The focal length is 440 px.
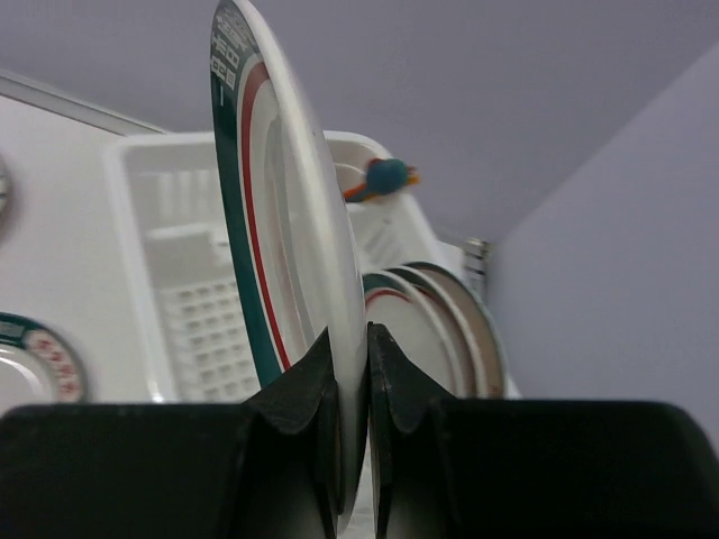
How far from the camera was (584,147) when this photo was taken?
0.56 m

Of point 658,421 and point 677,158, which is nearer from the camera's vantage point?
point 658,421

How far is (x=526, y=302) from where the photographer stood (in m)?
0.63

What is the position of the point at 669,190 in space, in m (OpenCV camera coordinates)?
(0.322, -0.080, 0.449)

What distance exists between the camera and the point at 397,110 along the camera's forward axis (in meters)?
0.55

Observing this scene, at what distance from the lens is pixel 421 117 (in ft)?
1.83

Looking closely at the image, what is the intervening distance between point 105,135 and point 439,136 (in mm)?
447

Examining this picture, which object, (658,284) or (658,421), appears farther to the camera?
(658,284)

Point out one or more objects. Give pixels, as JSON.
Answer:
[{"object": "green-and-red rimmed plate", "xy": [275, 213]}]

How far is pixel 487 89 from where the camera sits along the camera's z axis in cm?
51.1

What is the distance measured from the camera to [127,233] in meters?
0.38

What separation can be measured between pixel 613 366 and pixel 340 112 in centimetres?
43.3

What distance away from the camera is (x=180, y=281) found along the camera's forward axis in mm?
502

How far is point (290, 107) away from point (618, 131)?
0.55 metres

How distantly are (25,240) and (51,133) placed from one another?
166 mm

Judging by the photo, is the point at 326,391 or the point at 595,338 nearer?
the point at 326,391

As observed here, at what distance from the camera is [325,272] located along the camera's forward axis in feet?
0.34

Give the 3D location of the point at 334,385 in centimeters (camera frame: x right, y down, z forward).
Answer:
(-0.5, 2.6, 9.9)
